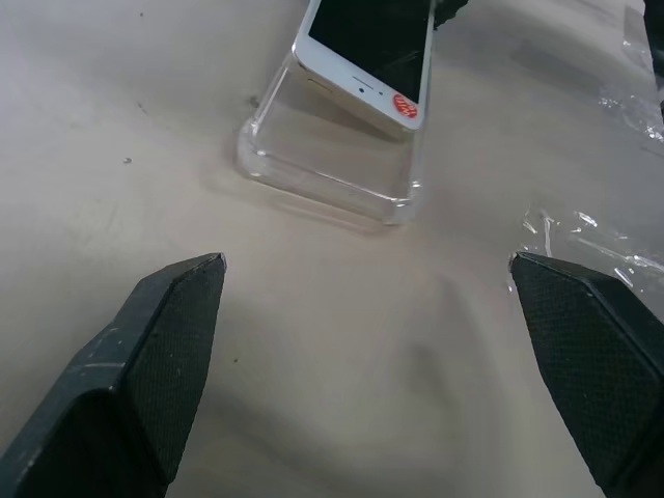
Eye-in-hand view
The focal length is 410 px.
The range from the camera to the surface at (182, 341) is 73 mm.
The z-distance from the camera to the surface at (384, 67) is 147 mm.
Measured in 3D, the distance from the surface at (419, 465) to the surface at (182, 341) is 65 mm.
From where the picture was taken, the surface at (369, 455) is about 96 mm away.
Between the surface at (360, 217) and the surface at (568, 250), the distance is 78 mm.
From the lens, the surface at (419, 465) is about 98 mm away.
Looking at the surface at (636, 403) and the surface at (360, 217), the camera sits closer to the surface at (636, 403).
